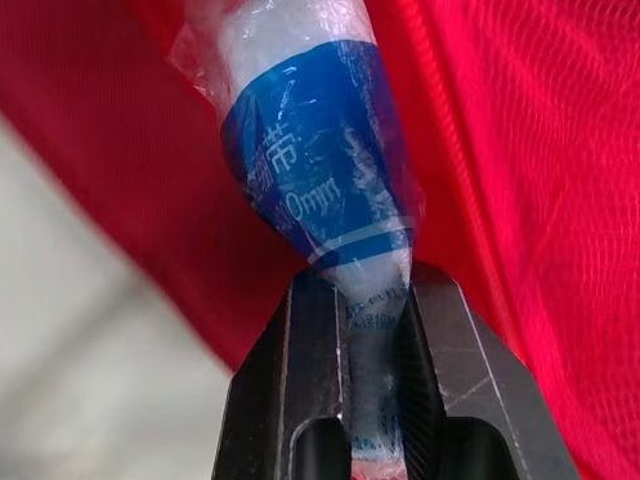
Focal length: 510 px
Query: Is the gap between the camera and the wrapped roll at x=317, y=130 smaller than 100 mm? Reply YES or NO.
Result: YES
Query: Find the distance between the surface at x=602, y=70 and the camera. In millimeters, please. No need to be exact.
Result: About 131 mm.
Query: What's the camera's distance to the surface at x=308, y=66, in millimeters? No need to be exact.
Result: It's 74 mm away.
